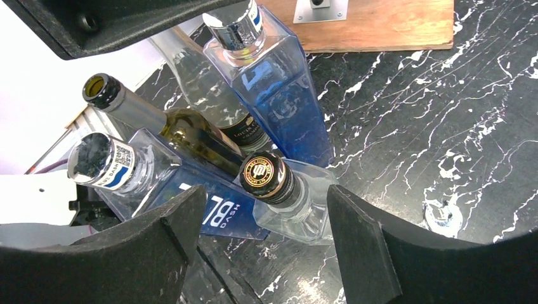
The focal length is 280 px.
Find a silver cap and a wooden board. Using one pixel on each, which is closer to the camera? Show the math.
Silver cap: pixel (232, 21), depth ≈ 16.3 cm
Wooden board: pixel (387, 25), depth ≈ 46.9 cm
Compare the depths: 16.3 < 46.9
Answer: silver cap
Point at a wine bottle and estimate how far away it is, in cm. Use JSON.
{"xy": [193, 136], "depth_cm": 29.8}
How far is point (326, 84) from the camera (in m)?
0.482
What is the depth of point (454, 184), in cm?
37.3
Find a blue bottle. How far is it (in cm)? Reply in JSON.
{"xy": [139, 173], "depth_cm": 17.7}
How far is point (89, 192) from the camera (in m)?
0.377
